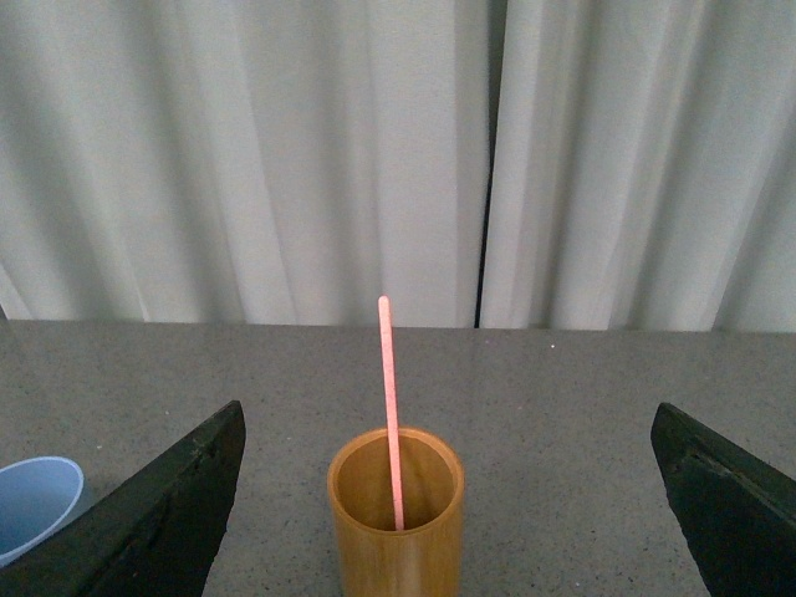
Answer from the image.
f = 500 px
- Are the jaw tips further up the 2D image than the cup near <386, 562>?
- Yes.
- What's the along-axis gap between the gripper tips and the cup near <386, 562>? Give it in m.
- 0.082 m.
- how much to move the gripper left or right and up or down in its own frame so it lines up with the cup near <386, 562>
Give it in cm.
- Left by 1.5 cm, down by 18.0 cm.
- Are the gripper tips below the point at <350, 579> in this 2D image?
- No.
